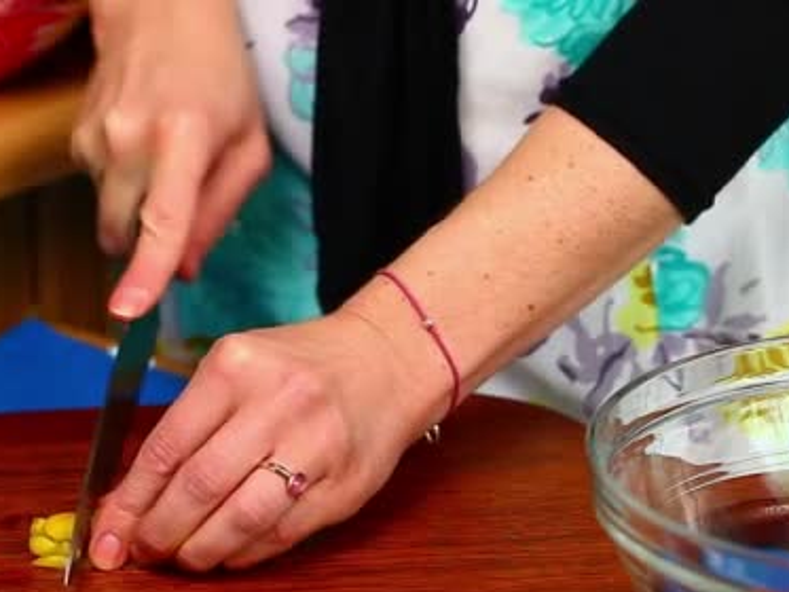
### What is the longest measurement of the red string bracelet located at (436, 339)?
That's around 0.07 m.

### What distance separates the knife located at (113, 415) from the camera?
I'd estimate 1.38 m.

